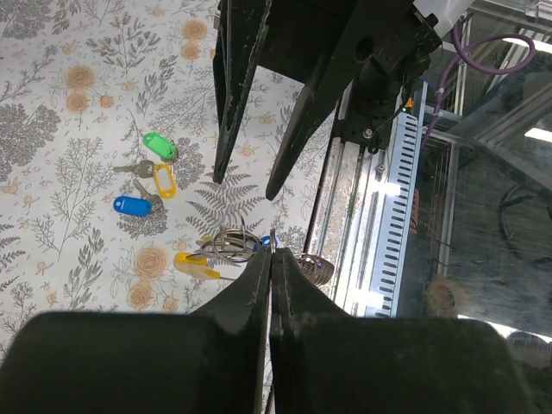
Of the point at (415,256) and the point at (267,271), which is a longer way from the camera? -> point at (415,256)
From the camera, how far is the point at (523,293) in millimeters? Roughly is fine. Digits only. -> 454
Is the gap between the camera and the point at (155,123) smaller than 200 mm? Answer yes or no. -> no
